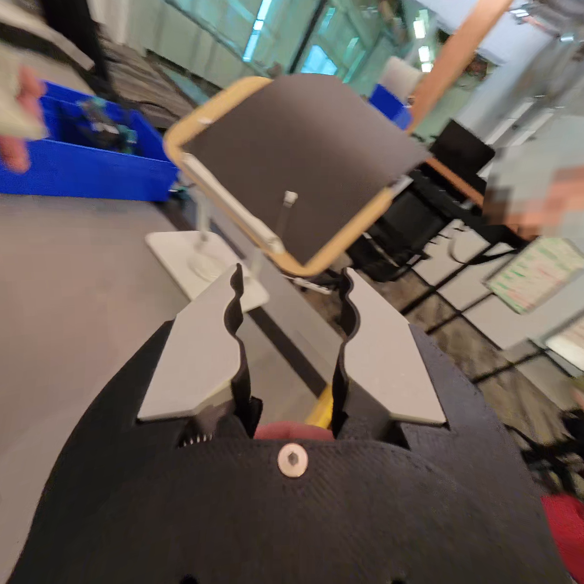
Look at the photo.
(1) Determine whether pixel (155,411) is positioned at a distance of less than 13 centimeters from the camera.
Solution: Yes
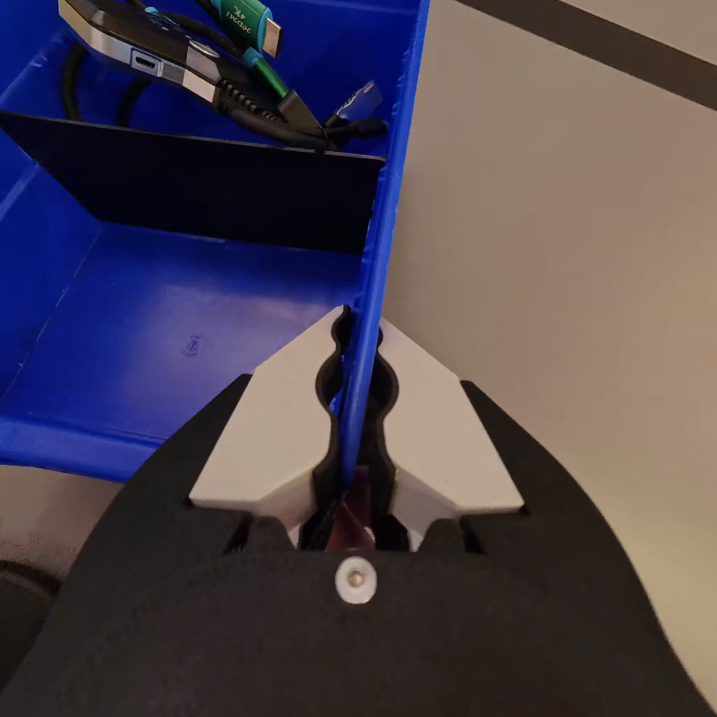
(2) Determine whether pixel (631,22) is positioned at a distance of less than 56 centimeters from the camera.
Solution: Yes
